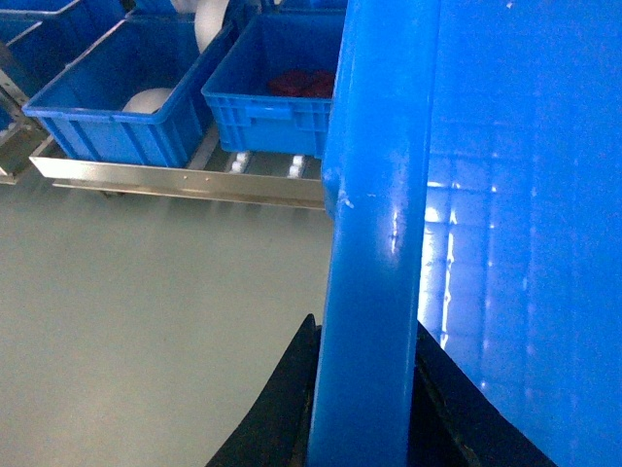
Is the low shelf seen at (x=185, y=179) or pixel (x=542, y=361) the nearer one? pixel (x=542, y=361)
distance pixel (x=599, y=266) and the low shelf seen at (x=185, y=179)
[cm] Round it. around 96 cm
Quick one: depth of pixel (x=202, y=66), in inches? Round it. around 37 in
